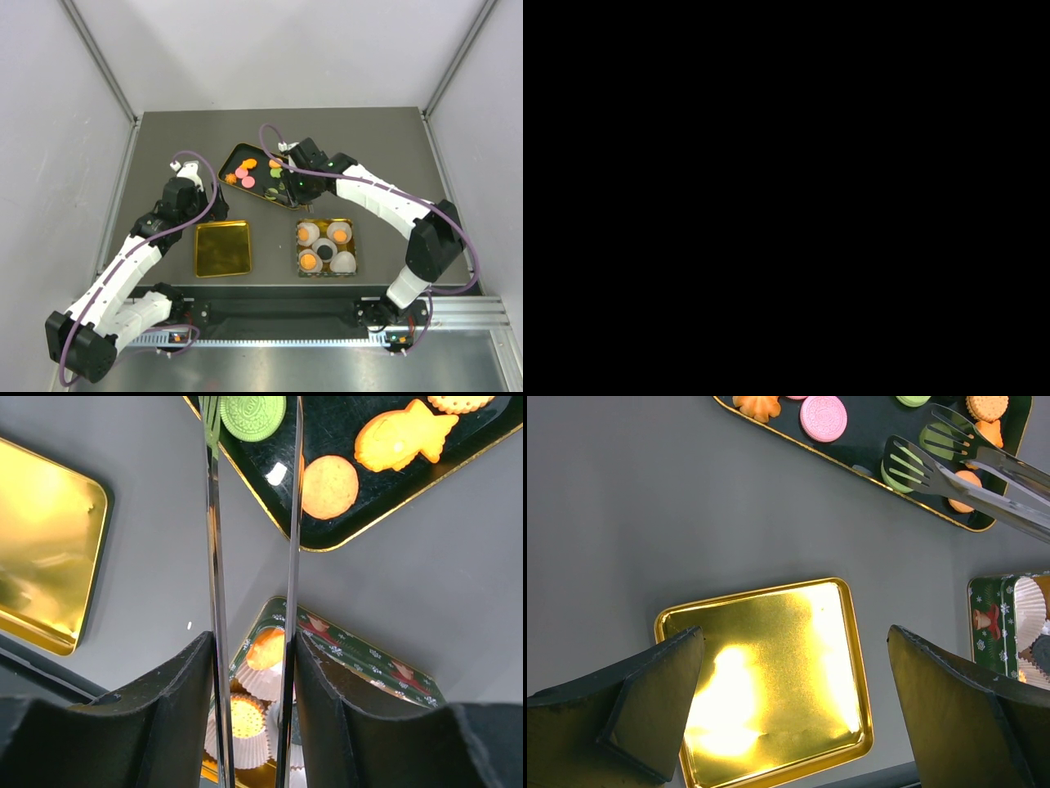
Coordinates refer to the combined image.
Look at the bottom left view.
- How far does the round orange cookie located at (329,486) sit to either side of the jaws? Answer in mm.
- 52 mm to the right, roughly.
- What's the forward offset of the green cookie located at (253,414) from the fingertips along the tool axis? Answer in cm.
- Still 15.1 cm.
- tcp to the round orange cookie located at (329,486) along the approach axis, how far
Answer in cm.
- I'd say 12.2 cm.
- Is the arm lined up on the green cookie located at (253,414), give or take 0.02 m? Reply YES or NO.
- NO
